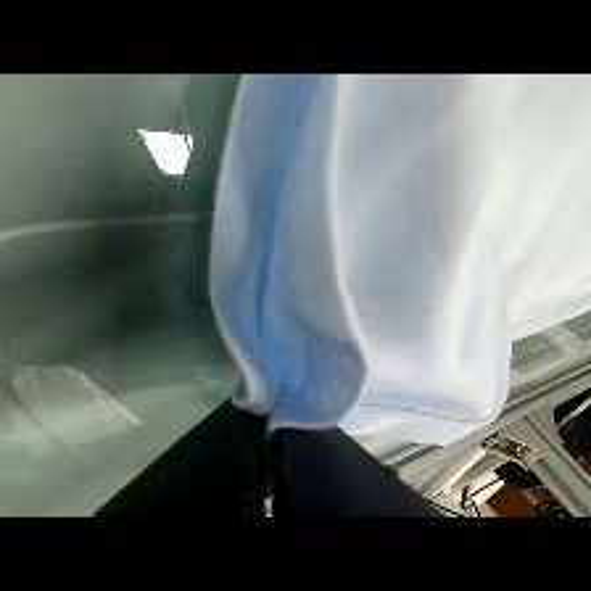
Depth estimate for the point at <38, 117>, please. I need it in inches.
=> It's 3.2 inches away.
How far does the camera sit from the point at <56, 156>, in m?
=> Looks like 0.087 meters.
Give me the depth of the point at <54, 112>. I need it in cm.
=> The point at <54, 112> sits about 8.2 centimeters away.
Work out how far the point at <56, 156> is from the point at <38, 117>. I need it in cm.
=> About 0.7 centimeters apart.
